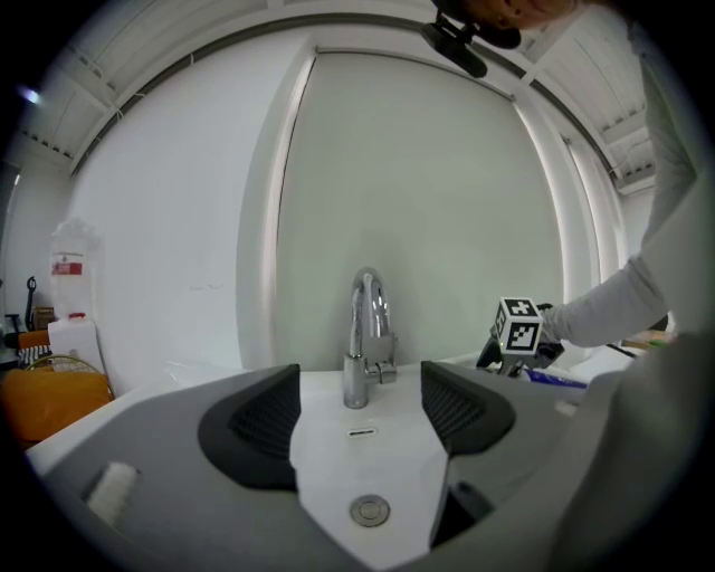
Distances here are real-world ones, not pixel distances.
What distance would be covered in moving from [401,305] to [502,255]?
474 mm

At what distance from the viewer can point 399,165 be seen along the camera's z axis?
0.516 meters

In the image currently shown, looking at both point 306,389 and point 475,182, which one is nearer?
point 306,389

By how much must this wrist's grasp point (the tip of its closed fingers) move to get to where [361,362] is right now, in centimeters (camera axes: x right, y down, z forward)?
(-0.6, 8.3, 16.9)

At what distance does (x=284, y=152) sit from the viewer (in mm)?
479

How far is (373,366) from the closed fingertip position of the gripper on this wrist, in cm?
21.6

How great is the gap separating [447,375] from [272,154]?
66.8cm

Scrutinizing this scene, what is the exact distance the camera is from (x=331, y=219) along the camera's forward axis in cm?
49.1

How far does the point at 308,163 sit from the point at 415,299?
576 mm

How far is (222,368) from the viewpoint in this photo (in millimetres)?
307

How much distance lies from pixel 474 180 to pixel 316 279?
0.724 meters

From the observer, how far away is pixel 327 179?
0.493m

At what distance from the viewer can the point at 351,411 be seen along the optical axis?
26.8 centimetres

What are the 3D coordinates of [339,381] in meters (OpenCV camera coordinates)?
(-0.044, 0.201, 0.319)

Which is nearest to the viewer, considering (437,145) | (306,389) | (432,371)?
(432,371)

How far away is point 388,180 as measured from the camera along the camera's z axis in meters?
0.511

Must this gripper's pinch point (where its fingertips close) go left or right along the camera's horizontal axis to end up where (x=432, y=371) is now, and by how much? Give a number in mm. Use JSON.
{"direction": "right", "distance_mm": 29}

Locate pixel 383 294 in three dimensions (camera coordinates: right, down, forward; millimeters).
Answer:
(25, 10, 175)

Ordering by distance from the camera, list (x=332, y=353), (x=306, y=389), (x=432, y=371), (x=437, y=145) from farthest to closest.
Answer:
(x=437, y=145) > (x=332, y=353) > (x=306, y=389) > (x=432, y=371)

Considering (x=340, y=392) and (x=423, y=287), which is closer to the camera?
(x=340, y=392)

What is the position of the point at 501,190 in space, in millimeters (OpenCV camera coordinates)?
(625, -420, 560)

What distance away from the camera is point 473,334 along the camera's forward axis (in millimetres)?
525

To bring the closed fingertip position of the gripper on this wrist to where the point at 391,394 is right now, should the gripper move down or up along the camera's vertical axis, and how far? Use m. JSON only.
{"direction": "down", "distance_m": 0.176}

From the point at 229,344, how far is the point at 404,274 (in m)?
0.502

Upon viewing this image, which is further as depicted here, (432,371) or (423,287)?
(423,287)

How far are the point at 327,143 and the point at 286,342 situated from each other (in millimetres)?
691

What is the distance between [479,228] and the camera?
0.539m
